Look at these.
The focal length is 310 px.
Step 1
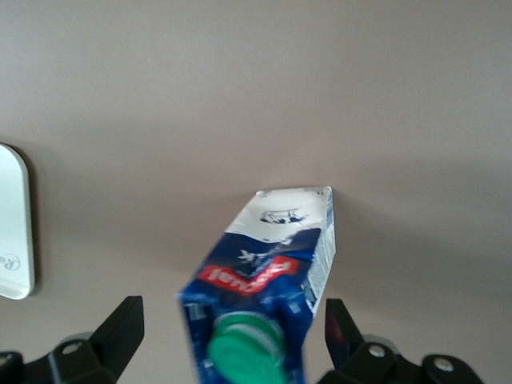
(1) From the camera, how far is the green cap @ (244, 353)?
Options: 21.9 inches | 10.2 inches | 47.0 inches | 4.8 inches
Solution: 4.8 inches
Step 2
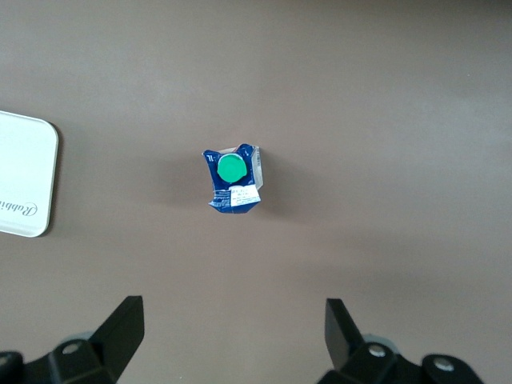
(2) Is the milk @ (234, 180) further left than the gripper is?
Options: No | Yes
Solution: Yes
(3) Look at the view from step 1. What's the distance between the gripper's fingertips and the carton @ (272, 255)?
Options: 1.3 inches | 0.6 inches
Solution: 1.3 inches
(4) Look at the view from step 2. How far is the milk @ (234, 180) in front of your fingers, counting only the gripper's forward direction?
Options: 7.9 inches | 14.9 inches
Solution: 7.9 inches
